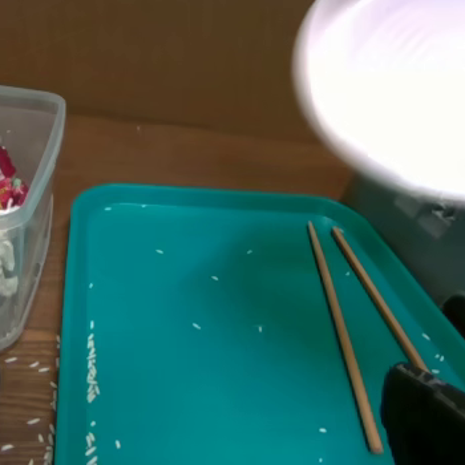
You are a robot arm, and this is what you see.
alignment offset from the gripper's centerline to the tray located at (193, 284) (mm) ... 12 to the right and 124 down
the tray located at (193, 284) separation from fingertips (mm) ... 256
